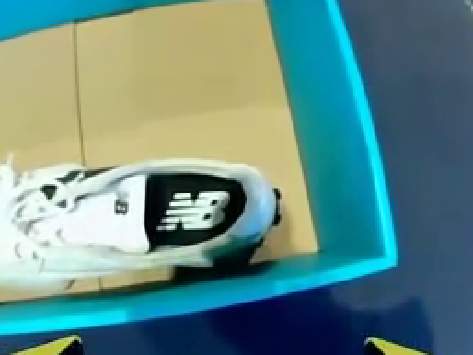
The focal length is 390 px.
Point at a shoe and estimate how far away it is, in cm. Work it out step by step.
Position in the image: (48, 229)
Edge pixels: (111, 168), (112, 273)
Size in the image = sqrt((112 - 111)^2 + (273 - 168)^2) = 105 px
True size ≈ 7.4 cm
Depth = focal length * true size / size in the image = 390 * 7.4 / 105 = 27.5 cm
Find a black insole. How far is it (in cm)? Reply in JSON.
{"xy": [192, 206], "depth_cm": 31.6}
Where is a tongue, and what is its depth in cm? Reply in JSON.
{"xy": [107, 219], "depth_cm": 25.1}
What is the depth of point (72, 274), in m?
0.27
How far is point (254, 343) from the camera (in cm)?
35.6
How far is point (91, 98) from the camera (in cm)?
36.2
